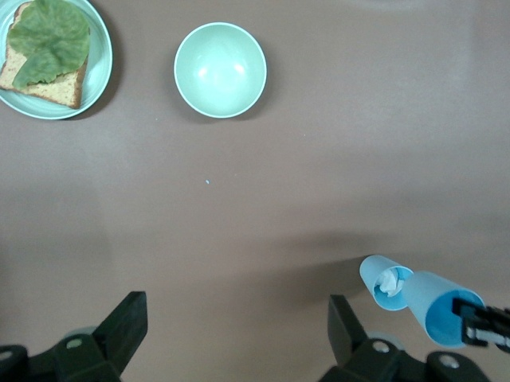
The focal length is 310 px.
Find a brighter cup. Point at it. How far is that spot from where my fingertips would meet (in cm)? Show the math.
Where the fingertips would meet: at (238, 311), depth: about 16.4 cm
Brighter cup: at (429, 294), depth: about 39.1 cm
Ahead = object depth - fingertip depth = 39.1 - 16.4 = 22.7 cm
Right of the fingertips: about 22.9 cm
Down from the fingertips: about 6.5 cm
Distance = sqrt(ahead^2 + right^2 + down^2) = sqrt(22.7^2 + 22.9^2 + 6.5^2) = 32.9 cm
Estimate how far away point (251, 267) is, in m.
0.562
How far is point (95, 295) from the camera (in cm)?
55.4
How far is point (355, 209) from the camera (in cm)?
55.6
